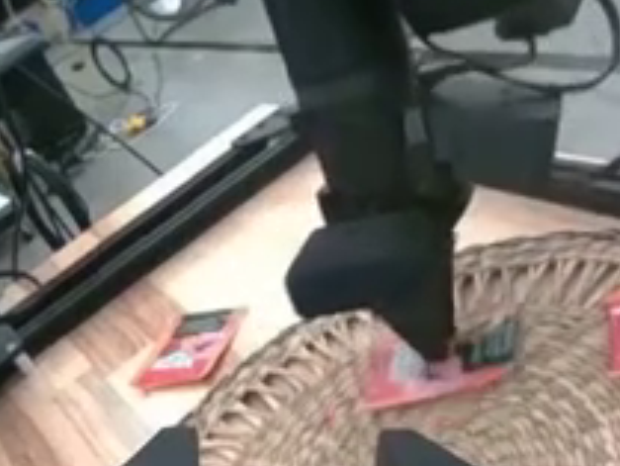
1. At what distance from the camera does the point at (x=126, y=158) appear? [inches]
That's 135.1 inches.
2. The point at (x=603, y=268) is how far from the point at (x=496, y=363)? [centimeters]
Looks like 8.0 centimeters.
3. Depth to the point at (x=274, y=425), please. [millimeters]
The camera is 538 millimeters from the point at (x=274, y=425).
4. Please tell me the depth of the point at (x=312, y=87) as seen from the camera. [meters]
The depth is 0.438 meters.
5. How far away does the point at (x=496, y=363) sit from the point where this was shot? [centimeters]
The depth is 50.0 centimeters.
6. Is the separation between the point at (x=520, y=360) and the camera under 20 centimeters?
no
